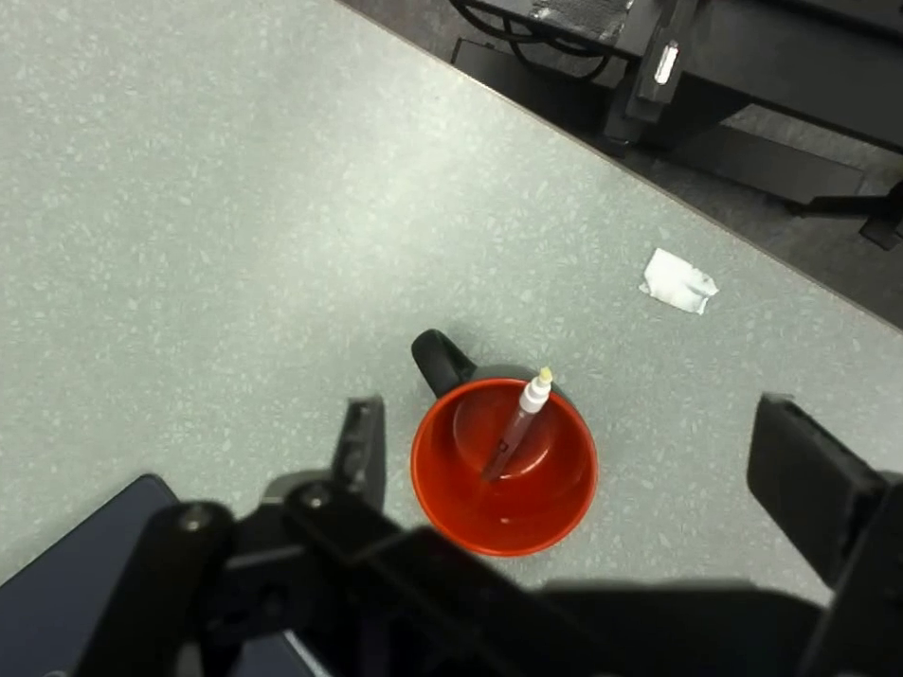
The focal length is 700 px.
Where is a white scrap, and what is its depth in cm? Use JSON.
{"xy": [679, 281], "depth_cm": 38.9}
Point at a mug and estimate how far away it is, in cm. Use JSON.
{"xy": [507, 525], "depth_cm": 36.5}
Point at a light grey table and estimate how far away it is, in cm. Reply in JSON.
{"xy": [201, 233], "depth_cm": 42.9}
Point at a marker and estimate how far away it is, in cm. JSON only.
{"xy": [522, 419], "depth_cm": 33.0}
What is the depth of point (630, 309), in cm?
39.7
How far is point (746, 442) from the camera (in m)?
0.397
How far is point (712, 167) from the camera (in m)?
1.025
